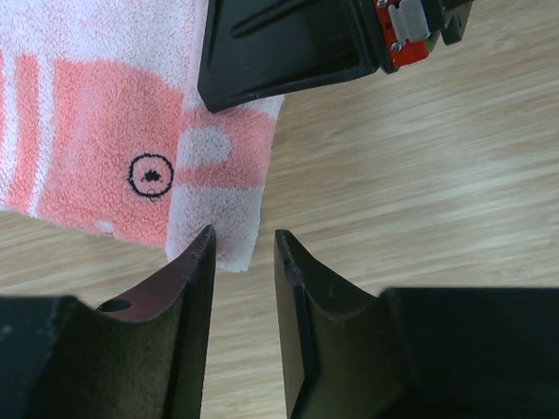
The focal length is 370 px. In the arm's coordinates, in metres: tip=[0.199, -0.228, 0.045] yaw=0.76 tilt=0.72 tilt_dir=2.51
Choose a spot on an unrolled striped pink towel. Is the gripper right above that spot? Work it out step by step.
Unrolled striped pink towel: at (83, 127)
Spot straight below the gripper: (253, 229)
Gap right in the picture ≈ -0.077 m
Gap up in the picture ≈ 0.044 m
Picture right, in the arm's axes = (cos(yaw), sin(yaw)) = (cos(0.76), sin(0.76)) = (0.725, 0.689)
Picture up, in the arm's axes = (-sin(yaw), cos(yaw)) = (-0.689, 0.725)
Move = gap right × picture right + gap up × picture up = -0.077 × (0.725, 0.689) + 0.044 × (-0.689, 0.725) = (-0.086, -0.021) m
Goal = tip + move = (0.199, -0.228) + (-0.086, -0.021) = (0.113, -0.249) m
Distance to move = √((-0.086)² + (-0.021)²) = 0.089 m
Lined up (within 0.02 m)? 0.089 ≥ 0.02, so no
